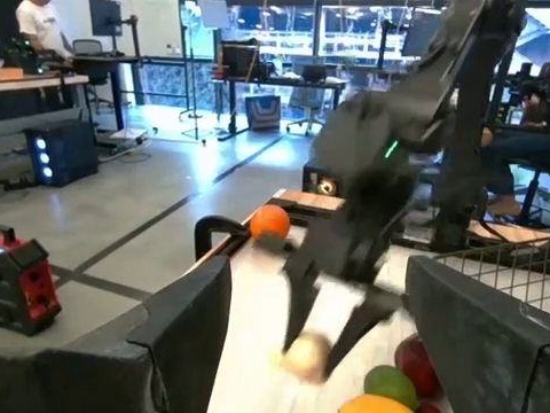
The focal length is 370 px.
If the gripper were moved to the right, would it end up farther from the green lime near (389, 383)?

No.

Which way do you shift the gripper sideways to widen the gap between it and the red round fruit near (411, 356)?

Left.

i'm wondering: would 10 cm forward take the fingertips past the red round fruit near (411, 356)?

No.

